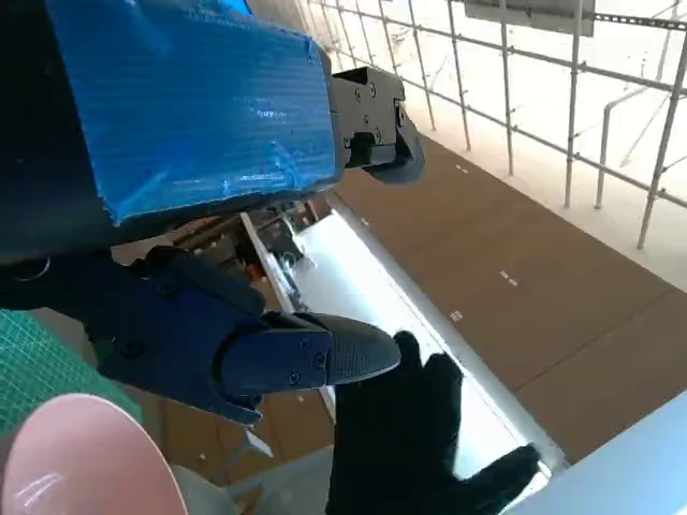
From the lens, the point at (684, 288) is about 2.2 m away.
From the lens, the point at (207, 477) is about 1.8 m away.
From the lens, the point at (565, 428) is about 1.6 m away.
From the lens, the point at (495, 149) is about 3.5 m away.
